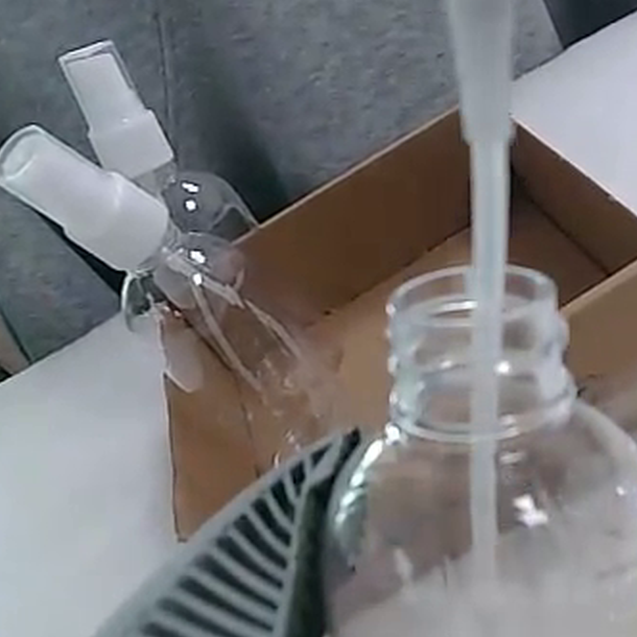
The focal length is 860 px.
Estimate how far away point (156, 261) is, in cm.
25.1
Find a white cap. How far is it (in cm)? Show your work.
Pixel: (116, 221)
Edges: (62, 227), (99, 168)
Apparent span = √((99 - 62)² + (227 - 168)²) = 70 px
Actual span ≈ 1.8 cm
Depth = focal length × actual span / apparent span = 860 × 1.8 / 70 = 22.1 cm
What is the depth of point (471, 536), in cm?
9.7
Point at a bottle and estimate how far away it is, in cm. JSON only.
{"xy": [129, 141], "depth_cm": 28.0}
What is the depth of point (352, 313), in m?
0.361
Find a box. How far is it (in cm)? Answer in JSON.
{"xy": [390, 223], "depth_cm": 36.5}
